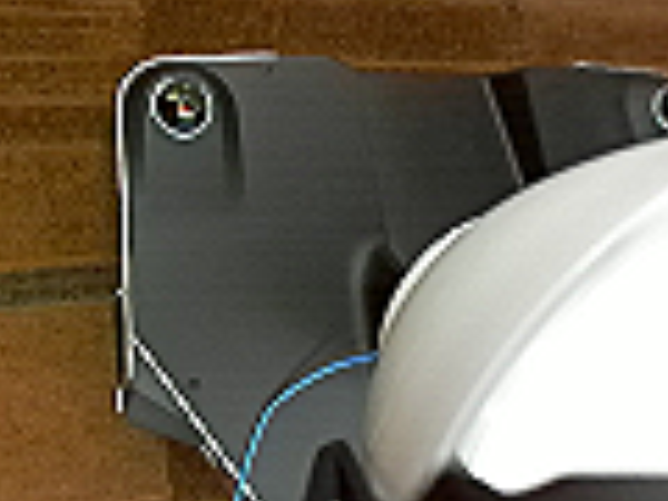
How far back is the point at <30, 236> relative to the white bowl at <570, 331>, as seen by the camera? (in millimetres)
476mm

the depth at the point at <526, 292>? (in millimetres)
117mm

Could you figure out which of the point at <169, 475> and the point at <392, 364> is farther away?
the point at <169, 475>

Work out how far the point at <620, 108> is from the camera's viewpoint. (in millimetres)
588mm

In this image, which is closer: the point at <336, 175> or the point at <398, 381>?
the point at <398, 381>

How far is the point at <526, 292> to the white bowl at <570, 331>? (in millimetres)
40mm

